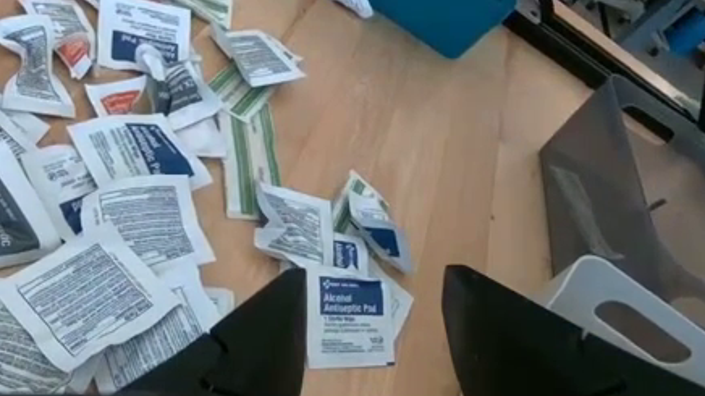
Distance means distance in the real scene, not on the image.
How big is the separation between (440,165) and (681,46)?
3992mm

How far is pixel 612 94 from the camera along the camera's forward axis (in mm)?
402

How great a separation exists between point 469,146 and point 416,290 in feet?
0.511

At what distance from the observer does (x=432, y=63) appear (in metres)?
0.459

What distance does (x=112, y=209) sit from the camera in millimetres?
223

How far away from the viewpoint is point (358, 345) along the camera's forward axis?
258 millimetres

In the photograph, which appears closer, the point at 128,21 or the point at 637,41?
the point at 128,21

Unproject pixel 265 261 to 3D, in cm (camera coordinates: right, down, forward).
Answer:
(-4.4, 3.2, 26.1)

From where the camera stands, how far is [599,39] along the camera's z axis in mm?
674

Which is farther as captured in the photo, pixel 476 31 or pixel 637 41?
pixel 637 41

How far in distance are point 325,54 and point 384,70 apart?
0.053 m

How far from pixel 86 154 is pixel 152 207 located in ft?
0.131

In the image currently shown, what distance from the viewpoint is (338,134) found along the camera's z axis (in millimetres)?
343

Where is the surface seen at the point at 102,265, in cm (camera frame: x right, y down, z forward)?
(-10.2, 2.8, 20.8)

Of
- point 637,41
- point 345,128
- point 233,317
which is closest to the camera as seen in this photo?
point 233,317

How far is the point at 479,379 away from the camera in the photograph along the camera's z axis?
87mm

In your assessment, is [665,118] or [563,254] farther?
[665,118]

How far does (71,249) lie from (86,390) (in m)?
0.056

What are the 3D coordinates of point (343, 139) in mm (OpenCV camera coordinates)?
(-6, -38, 343)

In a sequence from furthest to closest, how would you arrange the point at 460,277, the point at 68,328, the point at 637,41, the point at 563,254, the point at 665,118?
the point at 637,41
the point at 665,118
the point at 563,254
the point at 68,328
the point at 460,277

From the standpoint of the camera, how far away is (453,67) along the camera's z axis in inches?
18.71

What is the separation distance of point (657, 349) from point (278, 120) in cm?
24.7

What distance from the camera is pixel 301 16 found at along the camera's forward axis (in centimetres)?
39.6
